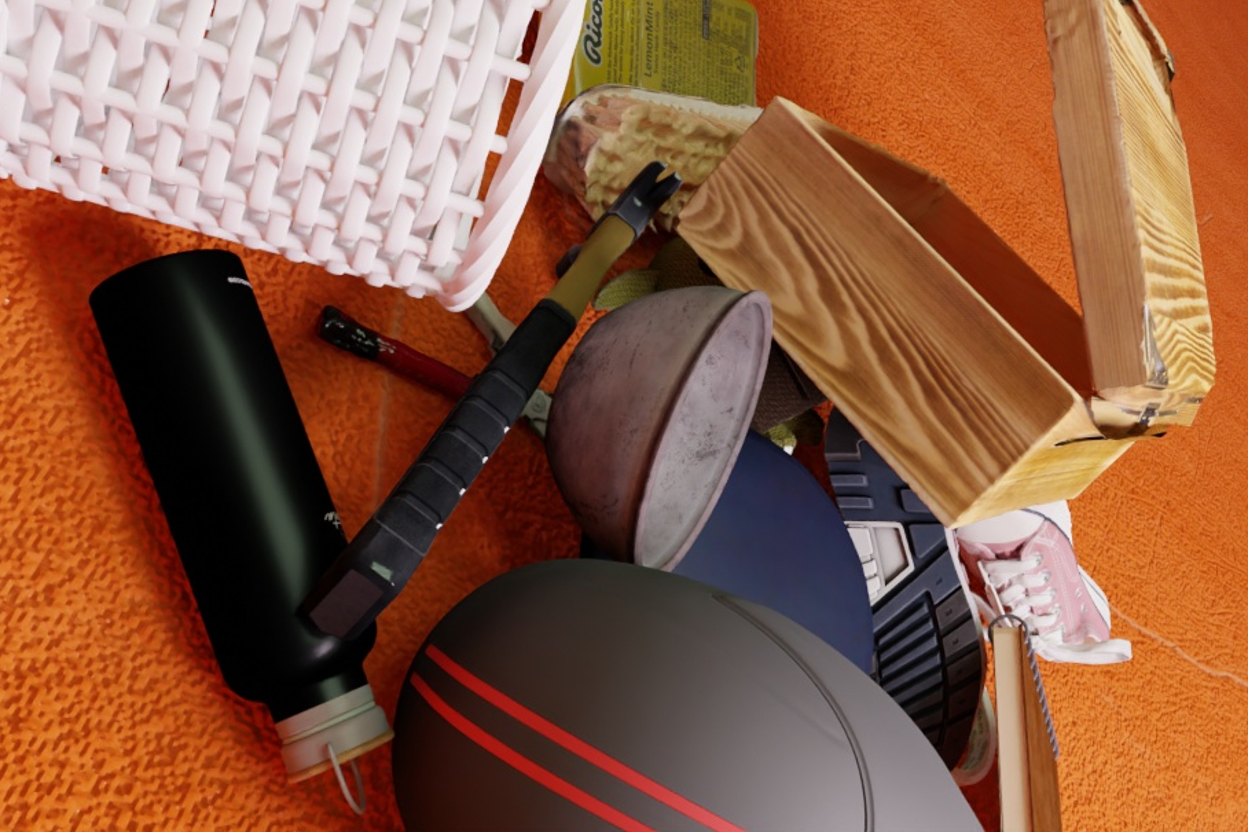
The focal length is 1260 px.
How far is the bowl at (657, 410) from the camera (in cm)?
59.3
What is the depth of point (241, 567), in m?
0.480
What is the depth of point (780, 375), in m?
0.742
